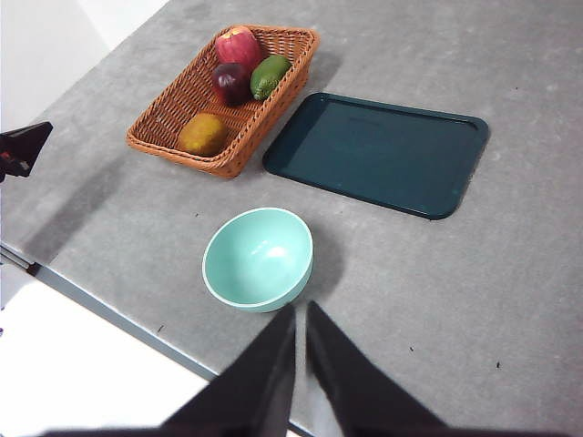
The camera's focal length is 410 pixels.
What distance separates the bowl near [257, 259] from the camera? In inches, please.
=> 19.0 inches, roughly.
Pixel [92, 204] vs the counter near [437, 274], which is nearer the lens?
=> The counter near [437, 274] is nearer the lens.
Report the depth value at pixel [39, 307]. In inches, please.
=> Somewhere near 20.7 inches.
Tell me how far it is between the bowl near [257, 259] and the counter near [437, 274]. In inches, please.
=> That's roughly 7.9 inches.
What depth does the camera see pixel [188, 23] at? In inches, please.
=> 34.7 inches.
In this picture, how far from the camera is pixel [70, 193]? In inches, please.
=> I'd estimate 25.3 inches.
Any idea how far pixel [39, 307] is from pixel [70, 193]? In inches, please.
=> Straight line: 7.6 inches.
